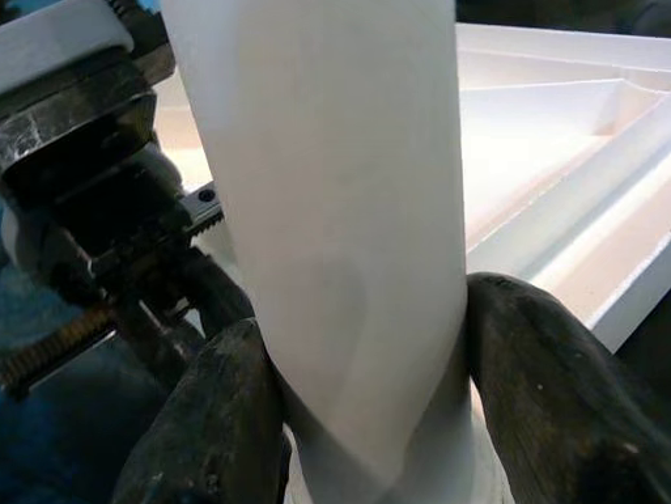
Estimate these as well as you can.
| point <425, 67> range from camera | 6.6 cm |
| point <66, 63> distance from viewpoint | 11.4 cm |
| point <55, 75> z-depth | 11.4 cm |
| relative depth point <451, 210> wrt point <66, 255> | -6.5 cm |
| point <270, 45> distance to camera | 6.2 cm |
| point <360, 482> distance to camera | 8.6 cm |
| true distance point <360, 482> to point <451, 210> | 4.7 cm |
